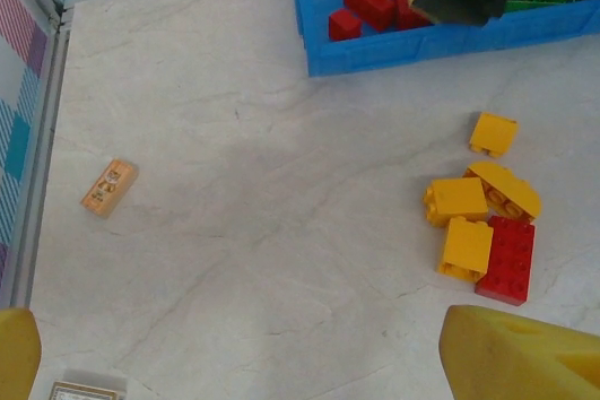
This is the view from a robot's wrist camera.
<question>Quick check: is the small labelled box seen at <119, 175> narrow enough for fingers that open to 2 cm?
A. No
B. Yes</question>
<answer>A</answer>
<question>To get the red lego seen at <505, 283> over to the small labelled box seen at <119, 175>, would it have to go right or left in the image?
A. left
B. right</question>
<answer>A</answer>
<question>Which vertical direction in the frame gets the red lego seen at <505, 283> over to the small labelled box seen at <119, 175>?
A. down
B. up</question>
<answer>B</answer>
